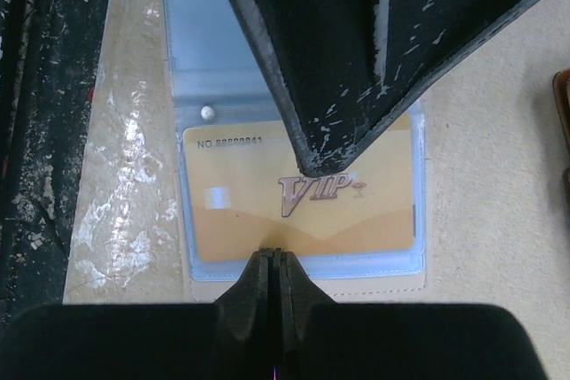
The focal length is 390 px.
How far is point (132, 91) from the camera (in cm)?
15.1
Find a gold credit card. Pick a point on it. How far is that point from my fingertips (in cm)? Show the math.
Where the fingertips would meet: pixel (275, 240), depth: about 14.8 cm
Gold credit card: pixel (261, 206), depth: about 15.3 cm
Forward = object depth - fingertip depth = 15.3 - 14.8 = 0.5 cm
Right of the fingertips: about -0.6 cm
Down from the fingertips: about -1.3 cm
Straight-line distance = sqrt(forward^2 + right^2 + down^2) = sqrt(0.5^2 + (-0.6)^2 + (-1.3)^2) = 1.5 cm
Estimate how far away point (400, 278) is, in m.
0.166
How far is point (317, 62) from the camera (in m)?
0.083
